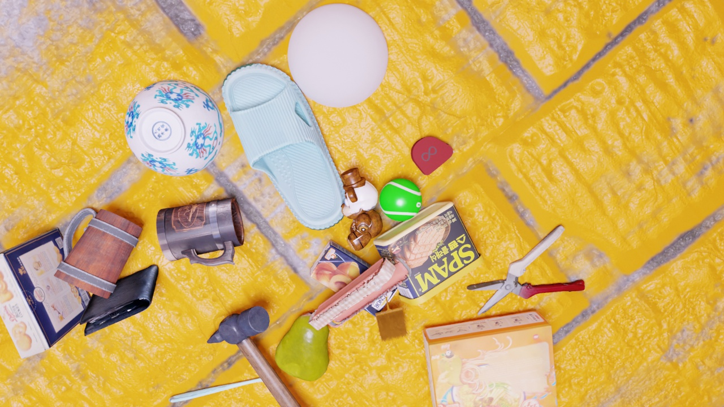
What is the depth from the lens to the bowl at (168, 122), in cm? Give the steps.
Edge pixels: (124, 126), (223, 126)
Physical span across the view ≈ 14.3 cm
Span in pixels = 223 - 124 = 99 px
Focal length ≈ 520 px
Depth = focal length * physical span / span in pixels = 520 * 14.3 / 99 = 75.1 cm
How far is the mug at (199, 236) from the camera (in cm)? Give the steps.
Edge pixels: (156, 231), (243, 231)
Physical span across the view ≈ 12.9 cm
Span in pixels = 243 - 156 = 87 px
Depth = focal length * physical span / span in pixels = 520 * 12.9 / 87 = 77.1 cm
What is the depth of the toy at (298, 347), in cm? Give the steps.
Edge pixels: (306, 313), (306, 380)
Physical span across the view ≈ 10.8 cm
Span in pixels = 380 - 313 = 67 px
Depth = focal length * physical span / span in pixels = 520 * 10.8 / 67 = 83.8 cm
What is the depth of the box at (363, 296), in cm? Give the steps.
Edge pixels: (315, 328), (402, 263)
Physical span across the view ≈ 16.1 cm
Span in pixels = sqrt((402 - 315)^2 + (328 - 263)^2) = 109 px
Depth = focal length * physical span / span in pixels = 520 * 16.1 / 109 = 76.8 cm
